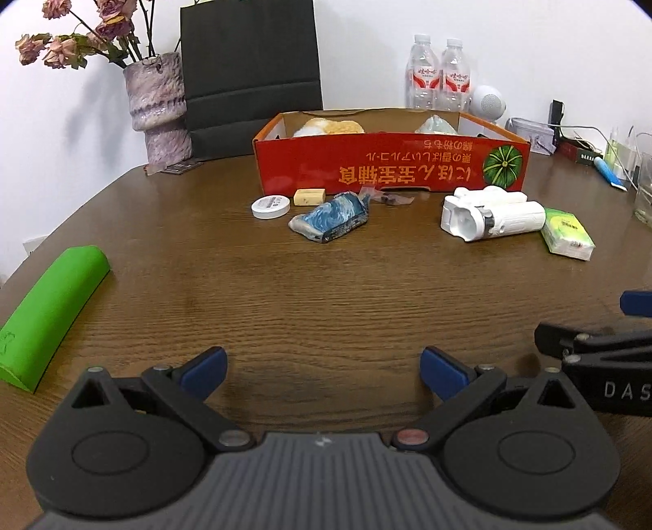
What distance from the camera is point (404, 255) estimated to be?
235 millimetres

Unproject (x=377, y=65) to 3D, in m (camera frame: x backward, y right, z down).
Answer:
(-0.512, 0.108, -0.427)

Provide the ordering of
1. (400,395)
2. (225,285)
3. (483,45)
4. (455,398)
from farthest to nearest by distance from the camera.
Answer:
(483,45) → (225,285) → (400,395) → (455,398)

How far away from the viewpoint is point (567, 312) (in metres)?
0.168

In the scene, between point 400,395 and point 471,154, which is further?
point 471,154

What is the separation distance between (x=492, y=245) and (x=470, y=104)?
451 mm

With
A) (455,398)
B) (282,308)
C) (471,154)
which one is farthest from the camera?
(471,154)

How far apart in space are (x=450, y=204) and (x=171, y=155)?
1.751 ft

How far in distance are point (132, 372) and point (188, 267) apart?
11.0 centimetres

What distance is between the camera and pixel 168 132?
1.642 feet

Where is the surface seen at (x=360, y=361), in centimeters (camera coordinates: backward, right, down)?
(-16.1, 2.0, 4.8)

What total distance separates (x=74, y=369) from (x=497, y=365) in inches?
10.95

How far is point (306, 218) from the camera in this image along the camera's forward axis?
0.260 m

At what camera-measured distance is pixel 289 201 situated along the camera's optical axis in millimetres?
329

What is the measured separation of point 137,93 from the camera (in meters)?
0.424

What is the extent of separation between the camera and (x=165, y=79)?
0.429m

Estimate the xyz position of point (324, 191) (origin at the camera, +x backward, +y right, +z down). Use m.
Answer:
(-0.321, 0.000, -0.089)

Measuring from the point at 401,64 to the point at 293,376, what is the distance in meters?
0.626

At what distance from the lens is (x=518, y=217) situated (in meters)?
0.233

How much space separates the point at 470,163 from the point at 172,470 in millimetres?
363

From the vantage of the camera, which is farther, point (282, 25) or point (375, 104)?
point (375, 104)

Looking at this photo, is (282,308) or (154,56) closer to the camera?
(282,308)

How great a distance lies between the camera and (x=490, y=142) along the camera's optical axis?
0.927 feet
